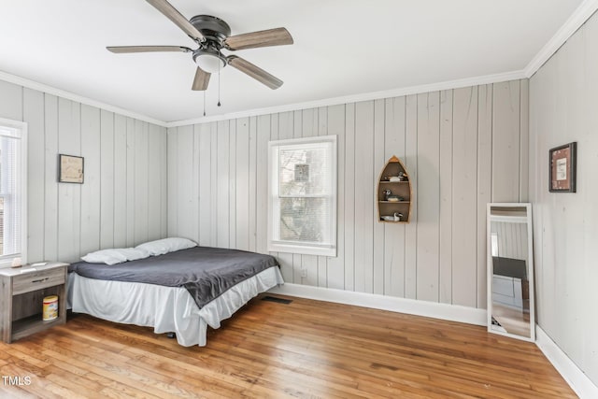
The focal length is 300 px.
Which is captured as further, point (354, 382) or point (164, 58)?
point (164, 58)

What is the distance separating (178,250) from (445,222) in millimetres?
3460

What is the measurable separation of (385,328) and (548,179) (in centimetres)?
197

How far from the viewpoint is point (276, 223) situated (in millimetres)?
4090

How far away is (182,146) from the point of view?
4730 millimetres

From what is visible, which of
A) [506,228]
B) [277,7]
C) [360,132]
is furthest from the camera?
[360,132]

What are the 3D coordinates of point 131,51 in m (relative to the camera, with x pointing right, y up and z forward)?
(-1.10, 0.97, 1.95)

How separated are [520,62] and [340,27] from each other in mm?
1800

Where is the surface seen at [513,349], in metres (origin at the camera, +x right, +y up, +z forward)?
(1.88, -1.31, 2.60)

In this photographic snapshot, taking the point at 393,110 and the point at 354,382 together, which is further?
the point at 393,110

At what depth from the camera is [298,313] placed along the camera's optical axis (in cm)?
340

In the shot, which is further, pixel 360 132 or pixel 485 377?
pixel 360 132

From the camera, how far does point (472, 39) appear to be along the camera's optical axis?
2.32 meters

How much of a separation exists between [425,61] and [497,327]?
8.61 ft

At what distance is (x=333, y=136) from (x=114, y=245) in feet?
10.8

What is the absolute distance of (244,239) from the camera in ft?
14.0

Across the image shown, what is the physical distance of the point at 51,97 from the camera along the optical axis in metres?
3.35

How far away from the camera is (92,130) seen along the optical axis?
3773 millimetres

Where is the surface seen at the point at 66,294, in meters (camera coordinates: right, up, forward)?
(-2.48, -1.02, 3.17)

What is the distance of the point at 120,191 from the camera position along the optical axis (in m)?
4.14

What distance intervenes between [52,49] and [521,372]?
455cm

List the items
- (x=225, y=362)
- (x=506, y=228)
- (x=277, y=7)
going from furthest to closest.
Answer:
(x=506, y=228), (x=225, y=362), (x=277, y=7)

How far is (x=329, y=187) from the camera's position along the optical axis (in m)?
3.77
